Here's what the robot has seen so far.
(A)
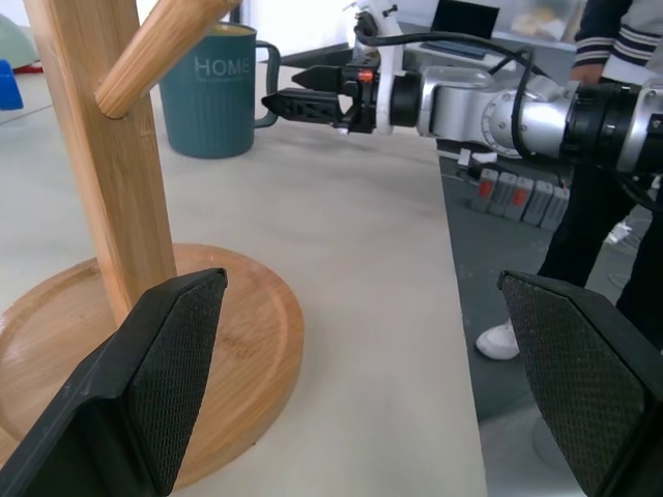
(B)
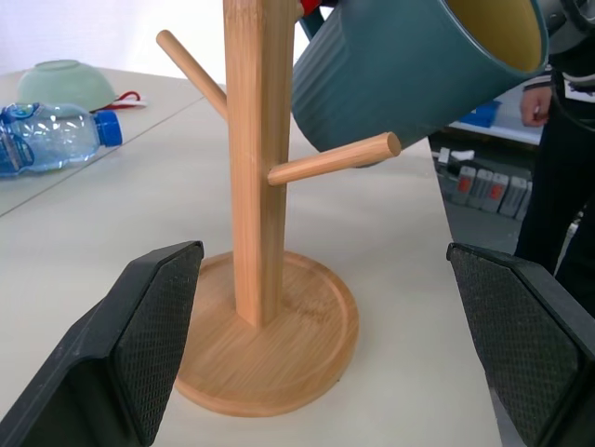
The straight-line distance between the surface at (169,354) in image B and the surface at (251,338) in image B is 143 millimetres.
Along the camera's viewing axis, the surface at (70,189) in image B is 367 millimetres out.
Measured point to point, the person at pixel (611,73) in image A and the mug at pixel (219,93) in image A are 809 millimetres apart.
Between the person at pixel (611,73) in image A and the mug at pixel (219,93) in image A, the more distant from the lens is the person.
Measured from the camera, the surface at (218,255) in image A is 223 millimetres away.
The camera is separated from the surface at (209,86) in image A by 329 millimetres.
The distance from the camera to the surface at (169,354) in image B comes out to 77 millimetres.
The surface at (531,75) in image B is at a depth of 147 millimetres.
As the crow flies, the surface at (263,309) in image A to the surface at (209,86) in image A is 219 millimetres.
